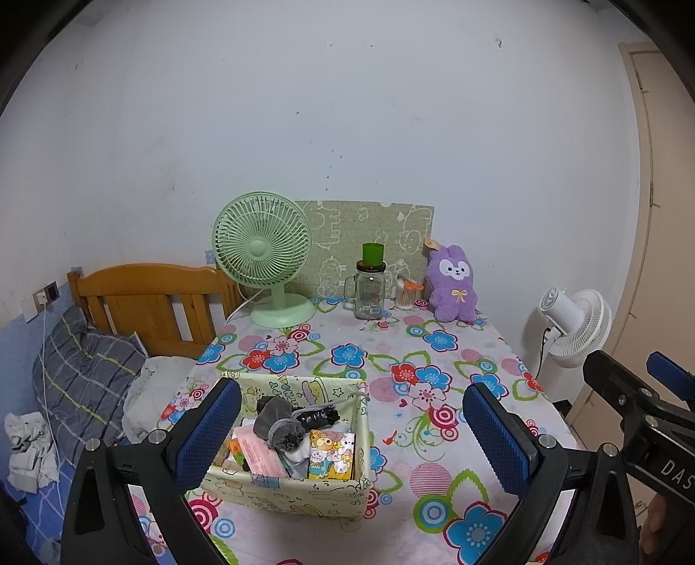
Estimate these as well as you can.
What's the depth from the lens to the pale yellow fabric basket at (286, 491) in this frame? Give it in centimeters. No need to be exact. About 21 cm.
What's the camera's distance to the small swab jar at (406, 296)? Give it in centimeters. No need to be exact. About 73 cm.
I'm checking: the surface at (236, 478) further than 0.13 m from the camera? Yes.
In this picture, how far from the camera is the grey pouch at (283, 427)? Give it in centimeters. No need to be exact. About 26 cm.
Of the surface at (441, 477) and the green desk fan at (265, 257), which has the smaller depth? The surface at (441, 477).
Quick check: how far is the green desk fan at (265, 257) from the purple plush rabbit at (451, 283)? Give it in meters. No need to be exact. About 0.47 m.
